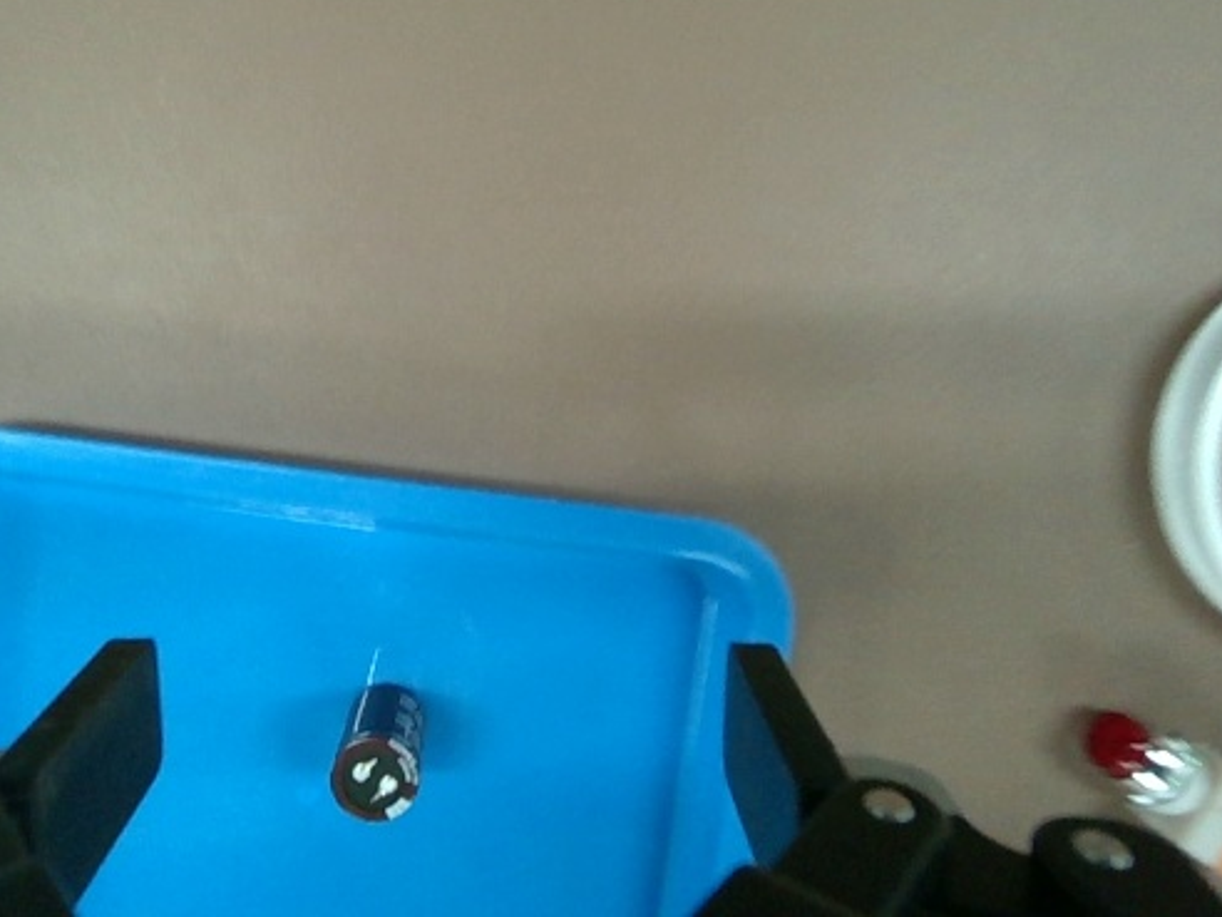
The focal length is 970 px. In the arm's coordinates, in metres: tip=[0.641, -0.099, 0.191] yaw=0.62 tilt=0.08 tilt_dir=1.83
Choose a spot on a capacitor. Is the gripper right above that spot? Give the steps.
Capacitor: at (376, 749)
Going straight down, the gripper lands at: (459, 504)
Gap right in the image ≈ -0.030 m
Gap up in the image ≈ -0.078 m
Image right, in the arm's axes = (cos(yaw), sin(yaw)) = (cos(0.62), sin(0.62)) = (0.814, 0.581)
Image up, in the arm's axes = (-sin(yaw), cos(yaw)) = (-0.581, 0.814)
Move = gap right × image right + gap up × image up = -0.030 × (0.814, 0.581) + (-0.078) × (-0.581, 0.814) = (0.021, -0.081) m
Target = tip + move = (0.641, -0.099) + (0.021, -0.081) = (0.662, -0.180) m
Distance to move = √(0.021² + (-0.081)²) = 0.084 m
Lined up (within 0.02 m)? 0.084 ≥ 0.02, so no
